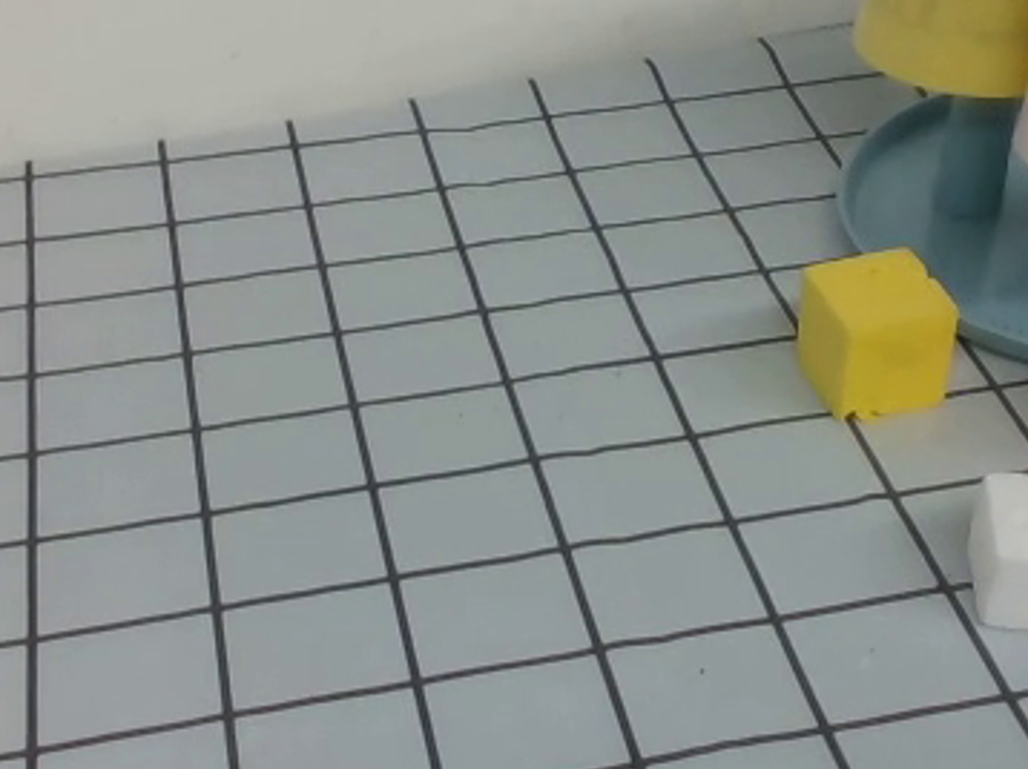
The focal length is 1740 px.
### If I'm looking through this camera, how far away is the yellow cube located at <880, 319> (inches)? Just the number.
19.6

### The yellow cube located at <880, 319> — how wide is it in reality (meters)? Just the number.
0.046

